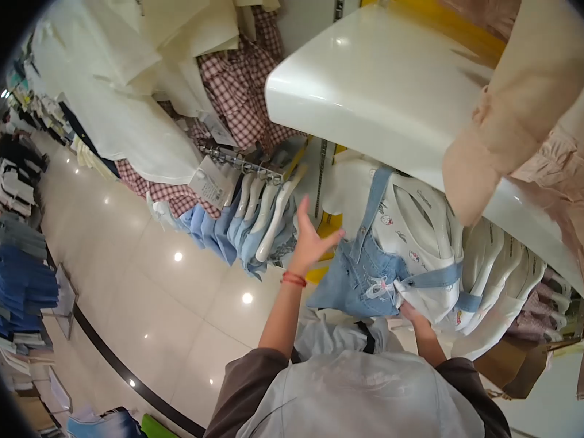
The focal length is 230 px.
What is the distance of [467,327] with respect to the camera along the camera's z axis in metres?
0.283

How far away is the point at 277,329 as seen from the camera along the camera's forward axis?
375 mm

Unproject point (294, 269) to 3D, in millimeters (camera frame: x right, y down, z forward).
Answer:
(3, 92, 407)

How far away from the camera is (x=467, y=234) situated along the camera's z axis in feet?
1.005

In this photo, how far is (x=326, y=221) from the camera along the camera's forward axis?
1.292 m

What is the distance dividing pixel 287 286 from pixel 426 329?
32.5cm

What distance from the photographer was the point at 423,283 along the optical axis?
0.355 meters

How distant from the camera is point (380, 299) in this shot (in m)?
0.472

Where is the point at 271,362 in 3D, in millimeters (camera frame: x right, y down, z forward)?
(-38, 229, 306)

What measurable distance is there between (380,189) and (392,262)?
0.524 ft

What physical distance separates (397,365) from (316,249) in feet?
0.812

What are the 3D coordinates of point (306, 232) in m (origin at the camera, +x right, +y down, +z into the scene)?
(0.028, 0.026, 0.422)

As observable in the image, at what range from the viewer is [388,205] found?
0.370 m

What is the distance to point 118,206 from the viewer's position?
69.64 inches

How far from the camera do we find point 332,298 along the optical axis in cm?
67.6

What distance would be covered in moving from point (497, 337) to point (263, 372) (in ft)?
1.459
